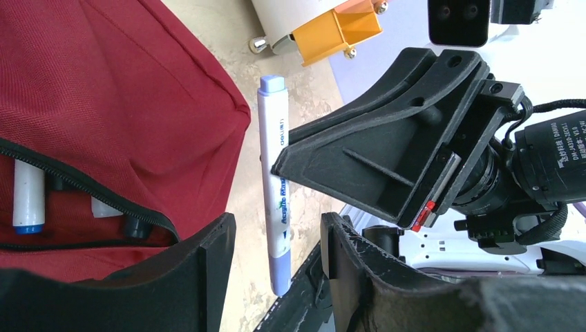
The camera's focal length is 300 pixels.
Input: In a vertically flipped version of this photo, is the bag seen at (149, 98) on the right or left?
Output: left
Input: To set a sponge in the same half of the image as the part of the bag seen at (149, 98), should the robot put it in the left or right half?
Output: left
